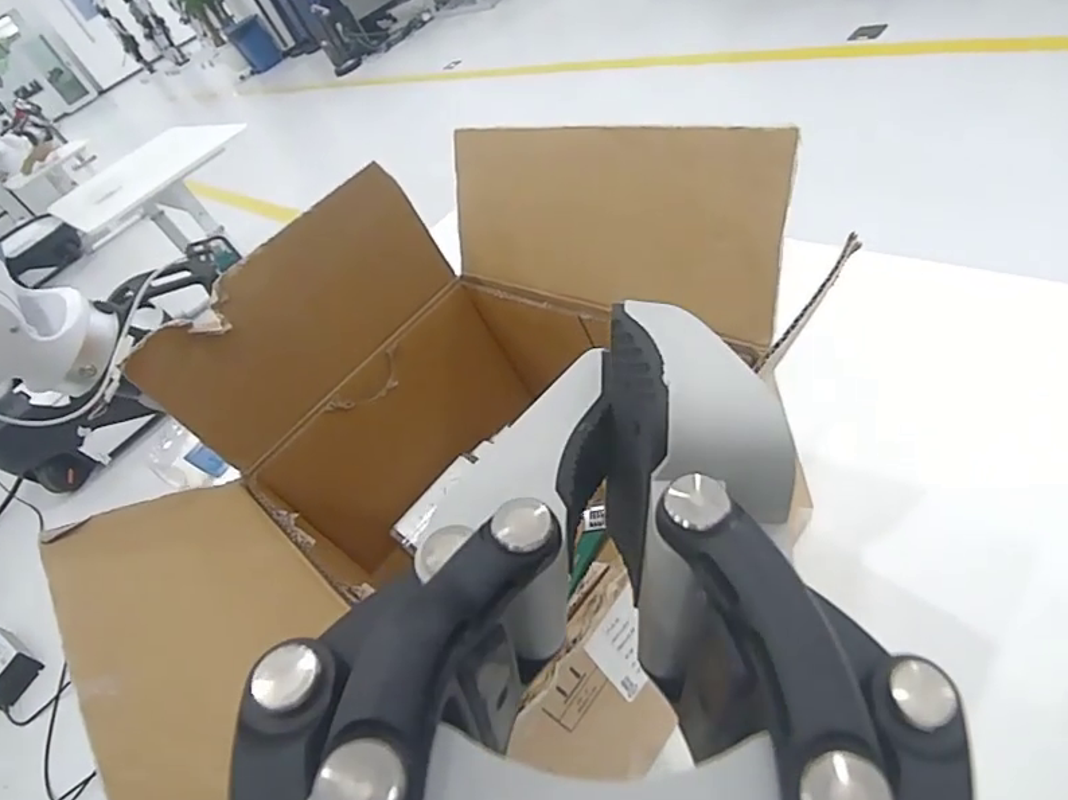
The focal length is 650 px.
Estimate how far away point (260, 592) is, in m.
0.351
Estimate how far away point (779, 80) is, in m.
2.313
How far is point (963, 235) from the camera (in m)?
1.452
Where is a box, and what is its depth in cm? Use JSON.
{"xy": [339, 366], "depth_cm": 45.7}
